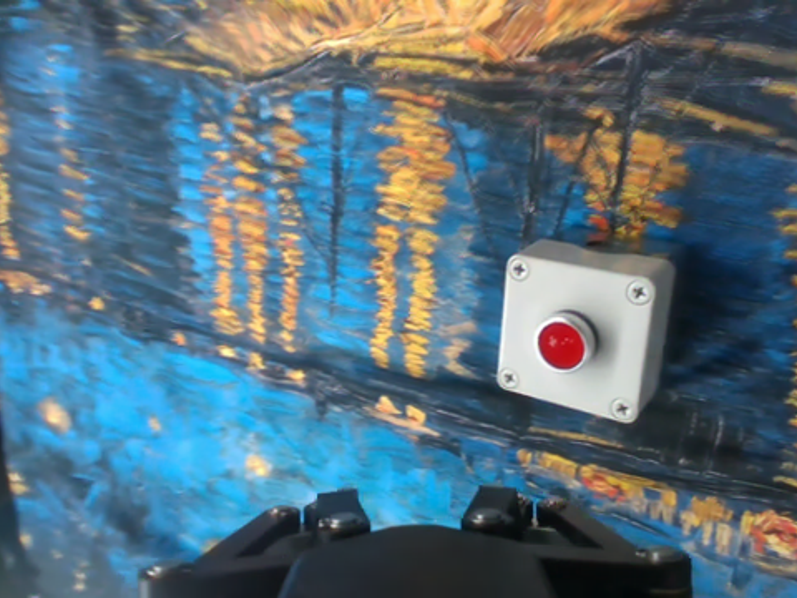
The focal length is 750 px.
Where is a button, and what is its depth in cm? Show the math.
Location: (565, 331)
Edges: (537, 342), (595, 342)
Apparent size = 595 - 537 = 58 px
Real size ≈ 2.8 cm
Depth = focal length · real size / apparent size = 750 · 2.8 / 58 = 36.2 cm
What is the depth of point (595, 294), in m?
0.362
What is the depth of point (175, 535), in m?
0.722
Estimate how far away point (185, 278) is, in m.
0.626
